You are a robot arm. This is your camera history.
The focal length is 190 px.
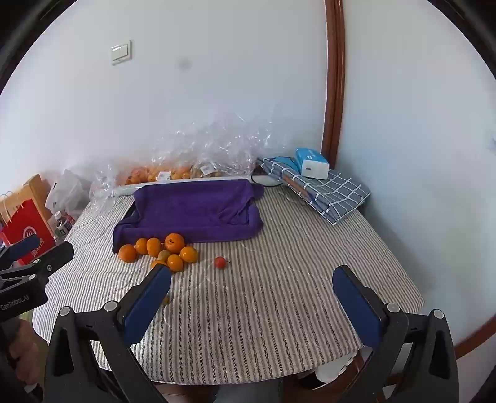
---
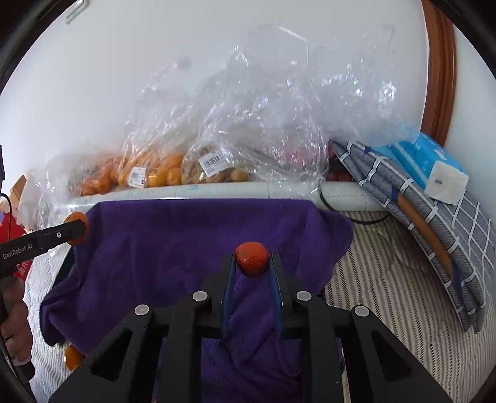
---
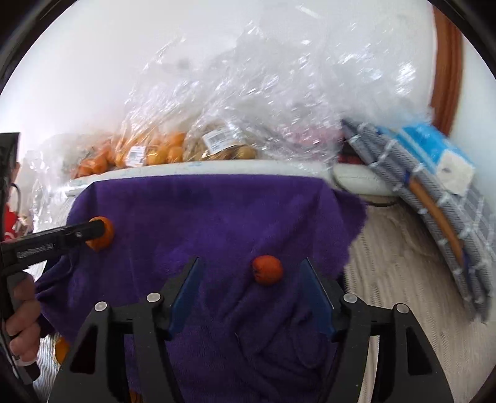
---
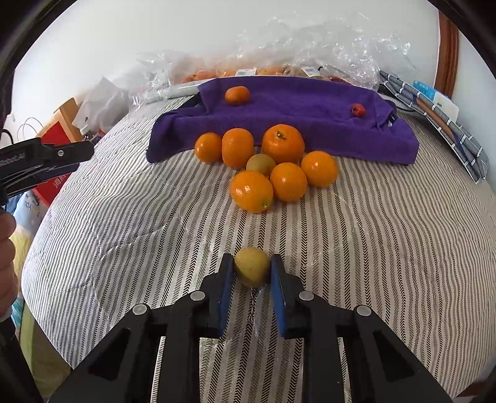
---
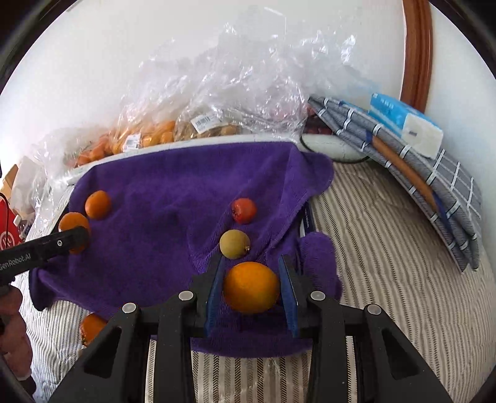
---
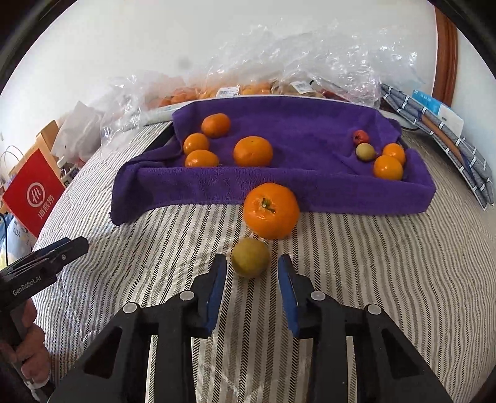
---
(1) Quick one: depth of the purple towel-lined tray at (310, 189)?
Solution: Approximately 14.7 cm
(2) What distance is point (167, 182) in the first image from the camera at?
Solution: Approximately 54.1 cm
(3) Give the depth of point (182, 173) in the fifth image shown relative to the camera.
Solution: Approximately 23.1 cm
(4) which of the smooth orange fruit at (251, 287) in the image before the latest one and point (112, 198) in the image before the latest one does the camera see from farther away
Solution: Point (112, 198) in the image before the latest one
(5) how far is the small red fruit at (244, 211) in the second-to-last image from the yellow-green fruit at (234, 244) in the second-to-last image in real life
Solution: Approximately 3.5 cm
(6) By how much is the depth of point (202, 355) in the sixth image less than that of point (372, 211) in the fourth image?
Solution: 5.2 cm
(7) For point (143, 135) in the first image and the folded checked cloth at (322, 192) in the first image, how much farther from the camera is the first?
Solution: Approximately 11.2 cm
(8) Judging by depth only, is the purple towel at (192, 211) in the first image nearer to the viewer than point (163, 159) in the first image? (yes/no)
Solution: Yes
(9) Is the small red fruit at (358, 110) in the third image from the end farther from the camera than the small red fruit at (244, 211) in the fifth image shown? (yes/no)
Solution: Yes
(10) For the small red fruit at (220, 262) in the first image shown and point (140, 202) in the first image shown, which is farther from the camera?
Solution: Point (140, 202) in the first image shown
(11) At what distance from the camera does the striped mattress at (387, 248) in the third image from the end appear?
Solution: Approximately 12.1 cm
